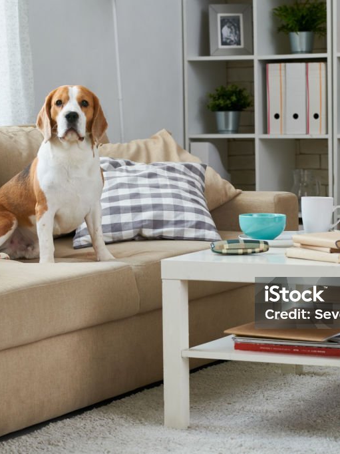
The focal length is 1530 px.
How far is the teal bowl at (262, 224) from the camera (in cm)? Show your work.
Endpoints: (239, 226), (285, 226)
Actual size ≈ 12.5 cm
Apparent size = 285 - 239 = 46 px
Distance = focal length × actual size / apparent size = 1530 × 12.5 / 46 = 415.8 cm
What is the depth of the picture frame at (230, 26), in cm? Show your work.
Endpoints: (230, 4), (230, 55)
Actual size ≈ 26.2 cm
Apparent size = 55 - 4 = 51 px
Distance = focal length × actual size / apparent size = 1530 × 26.2 / 51 = 786.0 cm
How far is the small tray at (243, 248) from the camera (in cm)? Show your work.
Endpoints: (210, 247), (269, 247)
Actual size ≈ 14.9 cm
Apparent size = 269 - 210 = 59 px
Distance = focal length × actual size / apparent size = 1530 × 14.9 / 59 = 386.4 cm
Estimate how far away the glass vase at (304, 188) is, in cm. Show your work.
Endpoints: (301, 168), (301, 212)
Actual size ≈ 21.0 cm
Apparent size = 212 - 168 = 44 px
Distance = focal length × actual size / apparent size = 1530 × 21.0 / 44 = 730.2 cm
